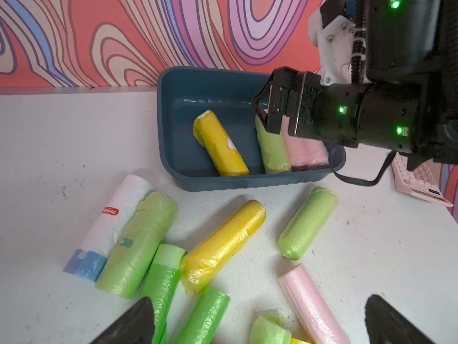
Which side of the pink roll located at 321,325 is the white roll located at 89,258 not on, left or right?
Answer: Right
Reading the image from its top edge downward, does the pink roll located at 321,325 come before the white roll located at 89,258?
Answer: No
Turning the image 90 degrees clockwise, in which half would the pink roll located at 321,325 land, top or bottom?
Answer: Bottom
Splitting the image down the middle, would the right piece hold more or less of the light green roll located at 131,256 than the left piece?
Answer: Less
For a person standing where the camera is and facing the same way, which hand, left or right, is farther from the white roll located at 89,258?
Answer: Right
